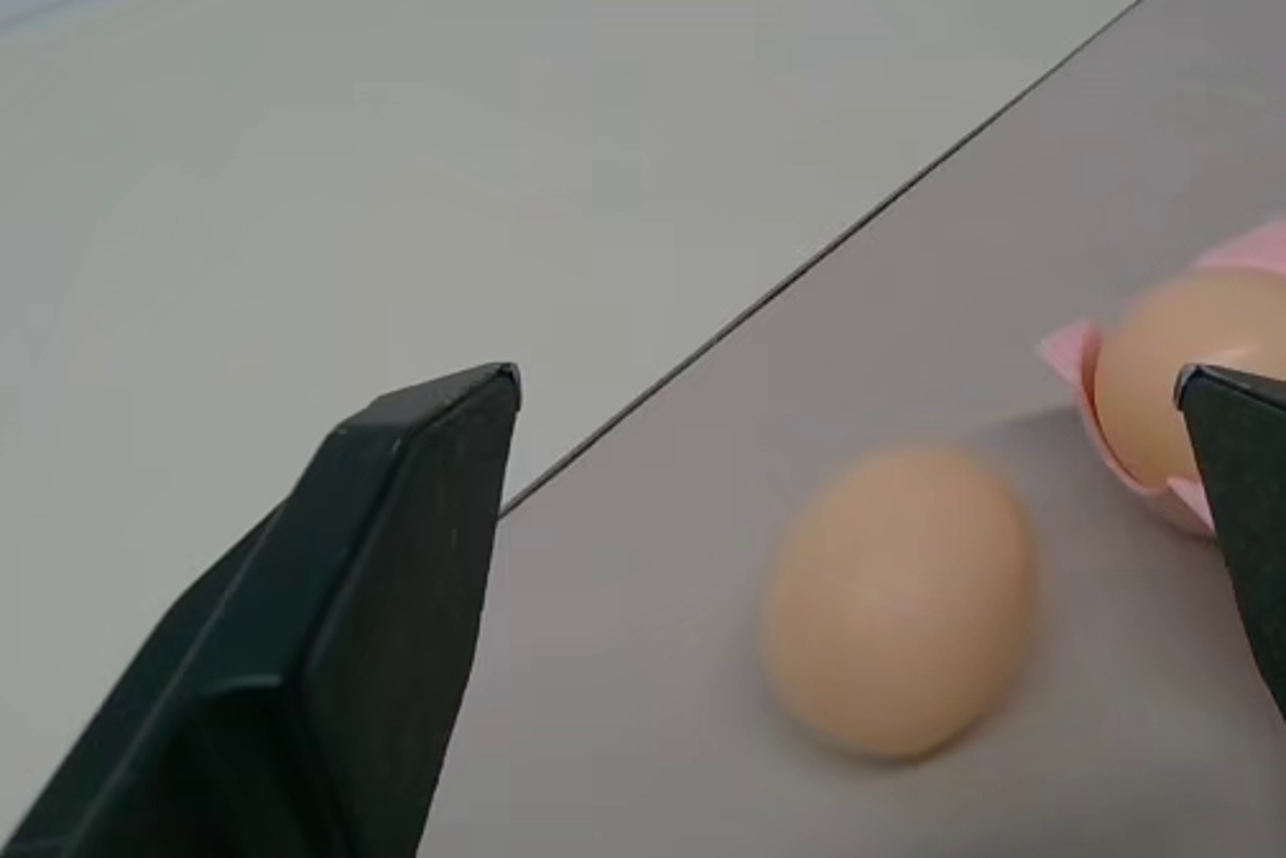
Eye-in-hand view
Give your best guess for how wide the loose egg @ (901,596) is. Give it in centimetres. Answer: Probably around 3.9 cm.
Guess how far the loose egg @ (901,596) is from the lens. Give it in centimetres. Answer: The loose egg @ (901,596) sits about 13.4 cm away.
